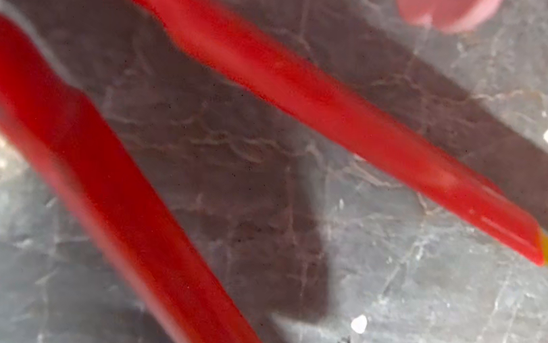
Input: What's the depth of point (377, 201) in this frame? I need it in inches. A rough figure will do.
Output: Around 4 in.
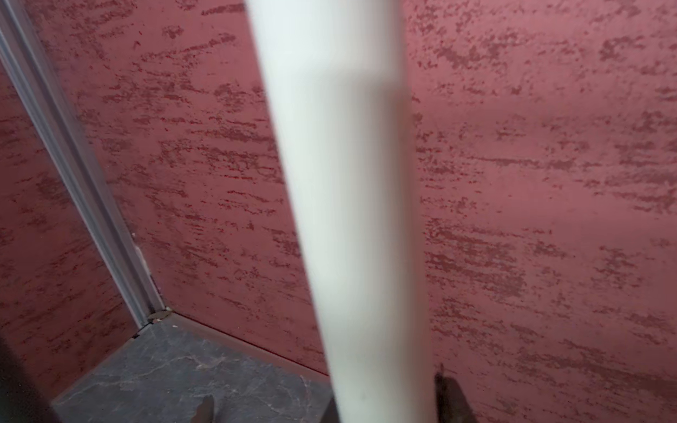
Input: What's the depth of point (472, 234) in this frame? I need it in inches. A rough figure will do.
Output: Around 10 in.
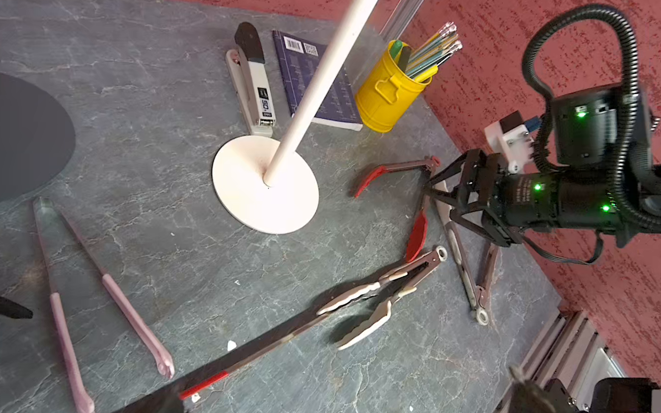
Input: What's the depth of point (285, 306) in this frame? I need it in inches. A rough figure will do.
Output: Around 15 in.
